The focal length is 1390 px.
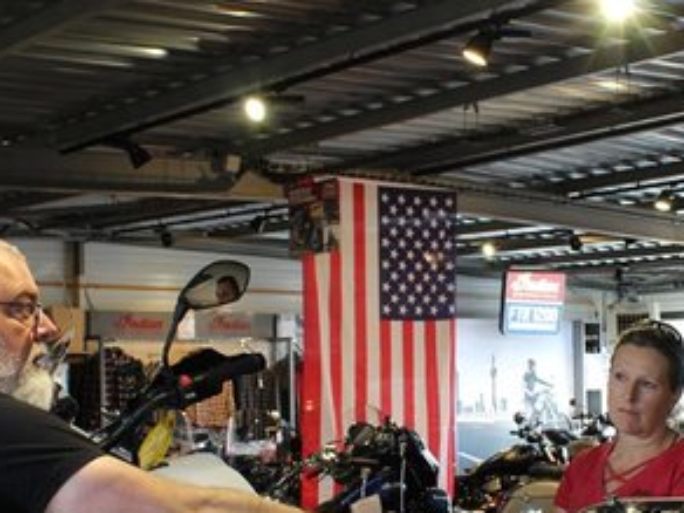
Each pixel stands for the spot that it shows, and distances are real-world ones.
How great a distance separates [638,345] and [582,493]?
1.20ft

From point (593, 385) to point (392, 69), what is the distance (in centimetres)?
1618

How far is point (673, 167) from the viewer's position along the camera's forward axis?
10.9 metres

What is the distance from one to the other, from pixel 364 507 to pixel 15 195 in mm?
8719

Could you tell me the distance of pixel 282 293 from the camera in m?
18.1

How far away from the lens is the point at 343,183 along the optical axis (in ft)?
33.5

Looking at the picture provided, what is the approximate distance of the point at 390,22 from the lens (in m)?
6.67

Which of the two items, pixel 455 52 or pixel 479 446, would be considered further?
pixel 479 446

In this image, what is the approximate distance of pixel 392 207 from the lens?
10444mm

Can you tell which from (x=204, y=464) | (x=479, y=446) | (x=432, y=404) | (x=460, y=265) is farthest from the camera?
(x=460, y=265)

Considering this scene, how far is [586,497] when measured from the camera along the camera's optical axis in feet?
10.3

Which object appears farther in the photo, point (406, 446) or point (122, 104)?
point (122, 104)

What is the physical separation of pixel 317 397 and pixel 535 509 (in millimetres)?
5266

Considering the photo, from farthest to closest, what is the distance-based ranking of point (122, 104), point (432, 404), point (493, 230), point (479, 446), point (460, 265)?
point (460, 265) → point (493, 230) → point (479, 446) → point (432, 404) → point (122, 104)

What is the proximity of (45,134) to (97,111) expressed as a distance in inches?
29.8

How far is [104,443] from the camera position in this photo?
3.20 m

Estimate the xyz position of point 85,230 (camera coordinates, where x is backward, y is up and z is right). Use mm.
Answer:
(-15854, 264, -2809)

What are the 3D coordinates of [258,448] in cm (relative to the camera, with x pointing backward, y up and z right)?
(-1046, -144, -62)

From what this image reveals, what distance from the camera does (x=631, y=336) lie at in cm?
318

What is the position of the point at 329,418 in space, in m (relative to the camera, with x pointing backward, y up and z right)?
(-9.82, -1.14, -0.09)

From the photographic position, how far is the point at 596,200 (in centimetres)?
1282

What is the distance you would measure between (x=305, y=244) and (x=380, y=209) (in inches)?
24.8

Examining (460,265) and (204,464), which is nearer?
(204,464)
